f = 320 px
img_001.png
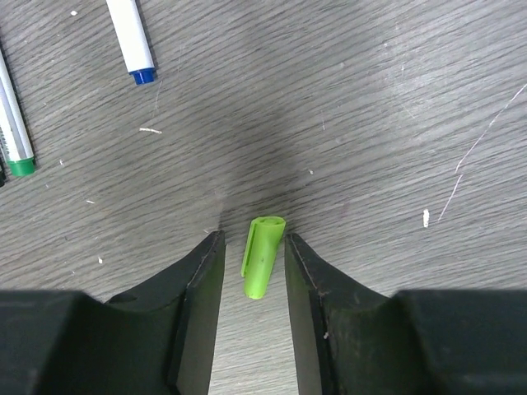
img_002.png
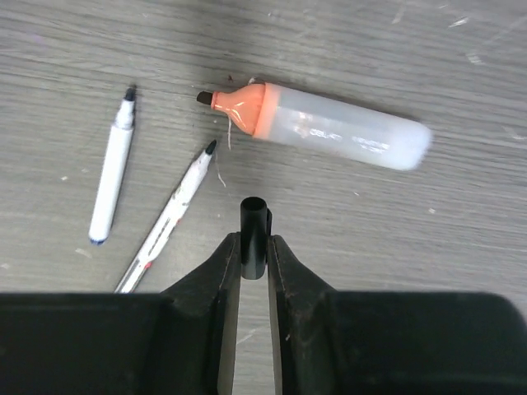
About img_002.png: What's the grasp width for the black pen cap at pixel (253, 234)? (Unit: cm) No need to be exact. 1 cm or so.
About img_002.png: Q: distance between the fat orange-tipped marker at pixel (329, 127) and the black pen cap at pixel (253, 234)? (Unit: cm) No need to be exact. Straight line: 6 cm.
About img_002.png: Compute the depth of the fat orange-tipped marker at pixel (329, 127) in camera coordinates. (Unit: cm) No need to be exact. Roughly 14 cm from the viewpoint.
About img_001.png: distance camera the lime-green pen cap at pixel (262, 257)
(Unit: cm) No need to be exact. I'd say 14 cm.
